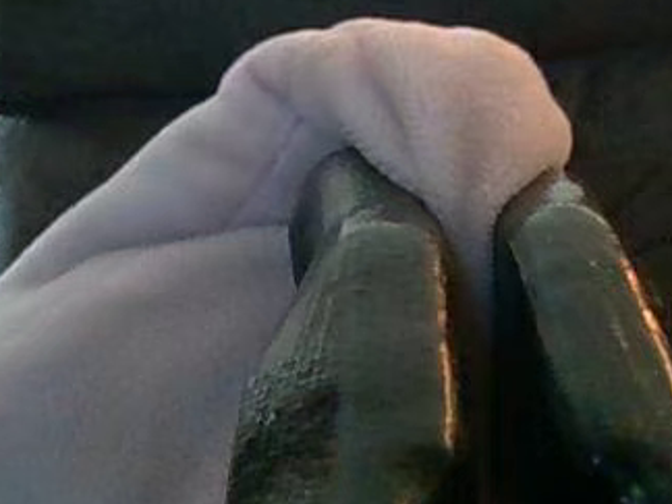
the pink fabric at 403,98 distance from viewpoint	3.4 inches.
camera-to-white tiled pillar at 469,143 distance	Not found.
